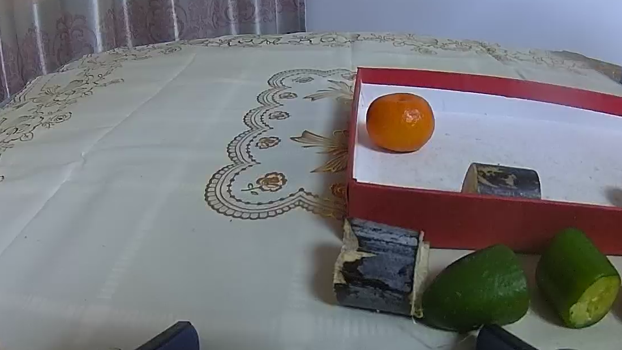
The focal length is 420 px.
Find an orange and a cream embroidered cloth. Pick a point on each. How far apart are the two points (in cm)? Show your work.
Orange: at (399, 120), depth ~ 25.5 cm
Cream embroidered cloth: at (144, 190), depth ~ 23.8 cm
Difference in the image plane ~ 16.1 cm
Depth difference = 25.5 - 23.8 = 1.7 cm
Total distance = sqrt(difference in the image plane**2 + depth difference**2) = sqrt(16.1**2 + 1.7**2) = 16.2 cm
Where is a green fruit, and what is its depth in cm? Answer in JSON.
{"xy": [581, 284], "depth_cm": 14.6}
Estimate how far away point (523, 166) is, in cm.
26.5
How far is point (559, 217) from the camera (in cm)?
17.5
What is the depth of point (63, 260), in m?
0.18
